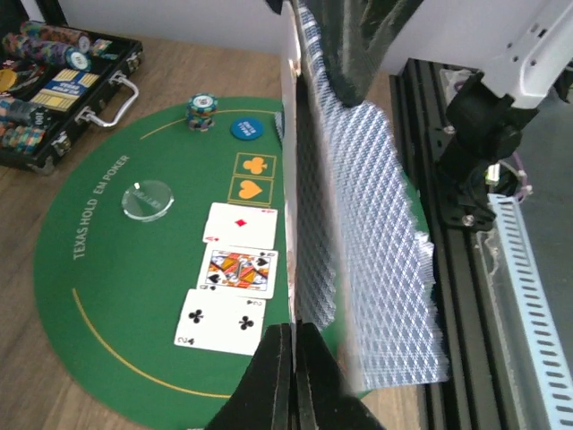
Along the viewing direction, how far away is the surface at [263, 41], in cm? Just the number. 71.5
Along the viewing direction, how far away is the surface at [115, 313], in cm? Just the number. 36.2
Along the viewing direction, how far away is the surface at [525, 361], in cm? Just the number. 37.3
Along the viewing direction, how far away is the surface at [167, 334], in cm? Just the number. 35.5
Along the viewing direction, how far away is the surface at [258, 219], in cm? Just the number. 44.4
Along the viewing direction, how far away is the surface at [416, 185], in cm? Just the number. 51.2
